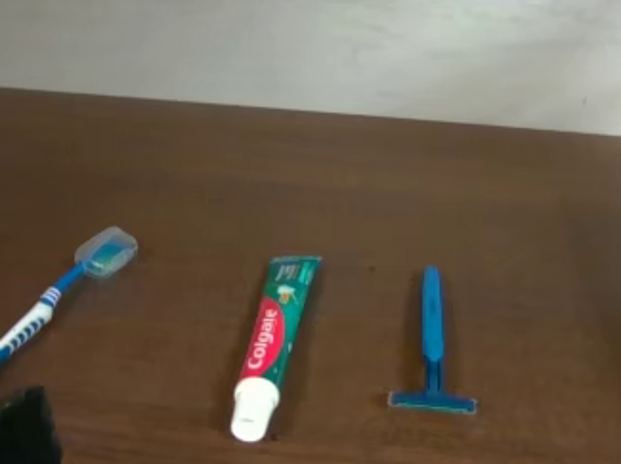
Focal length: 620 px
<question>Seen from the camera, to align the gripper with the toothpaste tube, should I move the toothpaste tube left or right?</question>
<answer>right</answer>
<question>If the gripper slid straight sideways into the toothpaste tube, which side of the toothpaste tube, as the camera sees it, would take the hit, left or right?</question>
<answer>right</answer>
